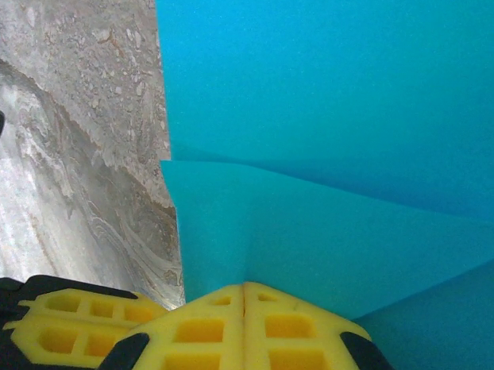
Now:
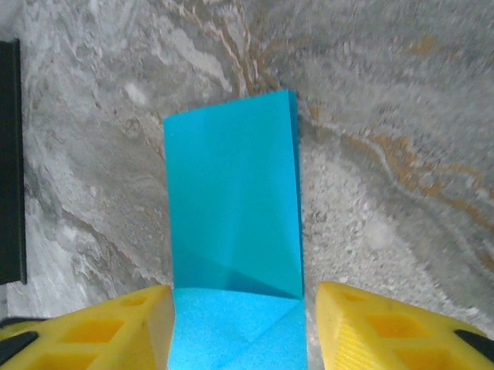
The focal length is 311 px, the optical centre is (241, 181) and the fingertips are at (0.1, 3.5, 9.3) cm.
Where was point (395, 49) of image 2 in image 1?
out of view
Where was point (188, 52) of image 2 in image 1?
out of view
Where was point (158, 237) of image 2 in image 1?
[133, 89]
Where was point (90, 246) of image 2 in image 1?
[34, 115]
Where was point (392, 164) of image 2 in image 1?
out of view
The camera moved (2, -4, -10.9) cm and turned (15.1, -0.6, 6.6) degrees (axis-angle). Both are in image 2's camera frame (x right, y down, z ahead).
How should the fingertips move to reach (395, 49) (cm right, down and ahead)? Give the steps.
In image 1: out of view, so can't triangulate
Estimated depth ≈ 11.9 cm
Right of the camera = (x - centre x) · depth / focal length = (395 - 241) · 11.9 / 311 = 5.9 cm
Down from the camera = (y - centre y) · depth / focal length = (49 - 181) · 11.9 / 311 = -5.1 cm
From the fingertips = (right, down, depth) - fingertips = (5.9, -5.1, 11.9) - (0.1, 3.5, 9.3) = (5.8, -8.6, 2.6) cm
Would closing now pinch that exact spot? no
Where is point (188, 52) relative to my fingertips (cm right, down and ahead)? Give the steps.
In image 1: out of view, so can't triangulate
Estimated depth ≈ 19.7 cm
Right of the camera = (x - centre x) · depth / focal length = (188 - 241) · 19.7 / 311 = -3.4 cm
Down from the camera = (y - centre y) · depth / focal length = (52 - 181) · 19.7 / 311 = -8.2 cm
From the fingertips = (right, down, depth) - fingertips = (-3.4, -8.2, 19.7) - (0.1, 3.5, 9.3) = (-3.5, -11.7, 10.4) cm
Would closing now pinch that exact spot? no
